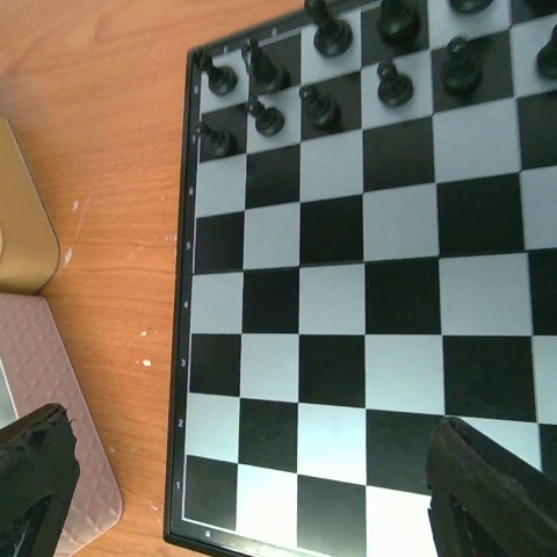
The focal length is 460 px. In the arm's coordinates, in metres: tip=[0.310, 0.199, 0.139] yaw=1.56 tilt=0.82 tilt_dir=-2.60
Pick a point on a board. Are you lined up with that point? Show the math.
Board: at (405, 267)
Going straight down, the gripper lands at: (388, 395)
Gap right in the image: about 0.011 m
Gap up in the image: about 0.054 m
Image right, in the arm's axes = (cos(yaw), sin(yaw)) = (cos(1.56), sin(1.56)) = (0.011, 1.000)
Image up, in the arm's axes = (-sin(yaw), cos(yaw)) = (-1.000, 0.011)
Move = gap right * image right + gap up * image up = 0.011 * (0.011, 1.000) + 0.054 * (-1.000, 0.011) = (-0.054, 0.012) m
Target = tip + move = (0.310, 0.199) + (-0.054, 0.012) = (0.256, 0.211) m
Distance to move = sqrt((-0.054)^2 + 0.012^2) = 0.055 m
Lined up (within 0.02 m)? 0.055 >= 0.02, so no
